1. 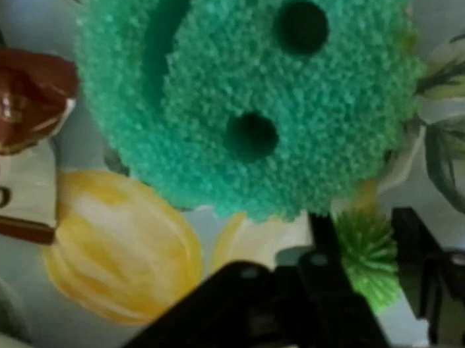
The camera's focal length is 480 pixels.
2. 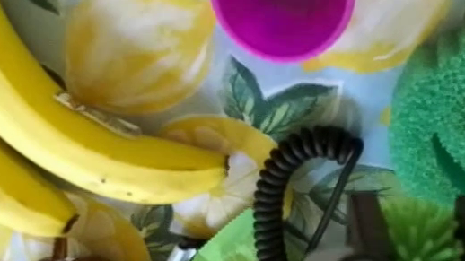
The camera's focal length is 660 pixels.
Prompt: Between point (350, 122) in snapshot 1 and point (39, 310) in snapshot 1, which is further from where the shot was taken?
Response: Point (39, 310) in snapshot 1.

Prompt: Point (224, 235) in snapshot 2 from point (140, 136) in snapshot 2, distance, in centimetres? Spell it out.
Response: Seven centimetres.

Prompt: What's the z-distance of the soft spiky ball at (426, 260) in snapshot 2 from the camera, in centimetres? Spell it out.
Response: Sixteen centimetres.

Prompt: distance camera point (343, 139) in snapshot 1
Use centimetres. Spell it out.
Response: Thirteen centimetres.

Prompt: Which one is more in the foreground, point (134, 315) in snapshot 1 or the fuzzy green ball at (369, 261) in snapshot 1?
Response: The fuzzy green ball at (369, 261) in snapshot 1.

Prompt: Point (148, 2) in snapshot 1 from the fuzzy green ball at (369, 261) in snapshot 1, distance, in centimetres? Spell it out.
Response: Ten centimetres.

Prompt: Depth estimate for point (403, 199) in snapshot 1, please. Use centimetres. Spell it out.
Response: Eighteen centimetres.

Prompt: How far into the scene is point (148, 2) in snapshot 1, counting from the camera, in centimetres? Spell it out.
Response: Thirteen centimetres.

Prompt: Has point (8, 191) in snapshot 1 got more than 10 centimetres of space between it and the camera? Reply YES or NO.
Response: YES.

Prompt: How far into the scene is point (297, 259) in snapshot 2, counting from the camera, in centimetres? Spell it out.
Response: Thirty-four centimetres.

